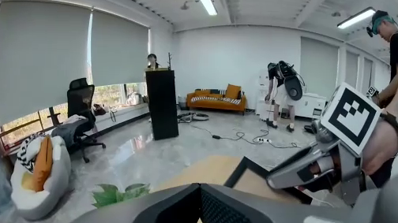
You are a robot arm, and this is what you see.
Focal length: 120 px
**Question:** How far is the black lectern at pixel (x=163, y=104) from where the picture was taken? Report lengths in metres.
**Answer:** Depth: 1.646 metres.

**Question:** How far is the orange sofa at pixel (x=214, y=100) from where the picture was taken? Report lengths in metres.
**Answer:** Depth: 3.297 metres.

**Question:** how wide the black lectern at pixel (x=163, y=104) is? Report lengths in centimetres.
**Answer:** I'd say 39.4 centimetres.

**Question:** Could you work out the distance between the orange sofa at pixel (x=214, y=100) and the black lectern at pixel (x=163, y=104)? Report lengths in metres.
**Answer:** ~1.986 metres

